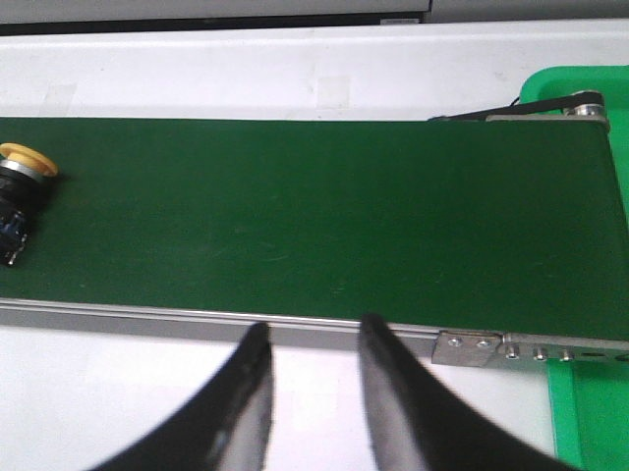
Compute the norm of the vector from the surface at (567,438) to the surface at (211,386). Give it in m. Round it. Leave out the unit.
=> 0.27
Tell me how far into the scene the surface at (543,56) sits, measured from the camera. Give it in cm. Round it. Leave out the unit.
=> 46
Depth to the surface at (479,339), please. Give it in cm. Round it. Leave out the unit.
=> 28
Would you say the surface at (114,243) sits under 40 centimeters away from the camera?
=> Yes.
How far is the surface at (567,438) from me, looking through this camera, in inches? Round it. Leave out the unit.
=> 11
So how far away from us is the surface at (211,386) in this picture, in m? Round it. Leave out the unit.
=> 0.08
